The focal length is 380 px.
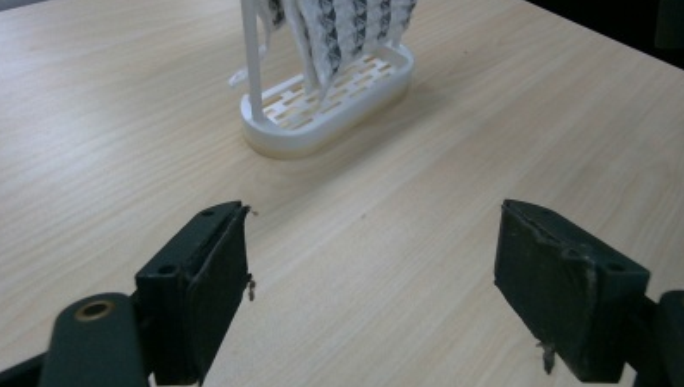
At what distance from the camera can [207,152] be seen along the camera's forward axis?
272 mm

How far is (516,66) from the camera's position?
39.1cm

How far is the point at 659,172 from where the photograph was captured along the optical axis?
1.005 ft

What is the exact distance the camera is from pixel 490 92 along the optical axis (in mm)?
357

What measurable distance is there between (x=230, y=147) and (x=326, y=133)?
0.237ft

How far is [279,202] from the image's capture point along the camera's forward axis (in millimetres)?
250

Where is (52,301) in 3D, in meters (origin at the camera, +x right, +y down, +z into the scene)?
(-0.152, 0.057, 0.194)

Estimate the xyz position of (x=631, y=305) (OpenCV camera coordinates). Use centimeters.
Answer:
(5.1, 2.0, 6.5)

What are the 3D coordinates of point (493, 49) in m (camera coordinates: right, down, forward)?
(0.166, -0.159, 0.408)

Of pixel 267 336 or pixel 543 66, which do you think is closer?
pixel 267 336

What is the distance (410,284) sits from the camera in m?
0.220

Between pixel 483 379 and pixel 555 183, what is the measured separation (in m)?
0.170

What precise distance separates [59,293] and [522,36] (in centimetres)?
49.0

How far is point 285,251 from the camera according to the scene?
0.745ft

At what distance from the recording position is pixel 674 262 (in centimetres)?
25.1

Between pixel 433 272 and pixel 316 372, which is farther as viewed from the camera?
pixel 433 272

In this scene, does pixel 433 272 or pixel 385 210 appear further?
pixel 385 210

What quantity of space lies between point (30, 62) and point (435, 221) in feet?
1.181

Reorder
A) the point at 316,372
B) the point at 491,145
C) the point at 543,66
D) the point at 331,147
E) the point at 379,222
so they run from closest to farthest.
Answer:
the point at 316,372
the point at 379,222
the point at 331,147
the point at 491,145
the point at 543,66

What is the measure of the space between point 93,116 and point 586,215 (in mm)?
375

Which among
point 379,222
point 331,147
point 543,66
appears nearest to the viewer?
point 379,222

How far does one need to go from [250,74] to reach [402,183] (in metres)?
0.127

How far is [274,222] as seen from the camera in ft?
0.786
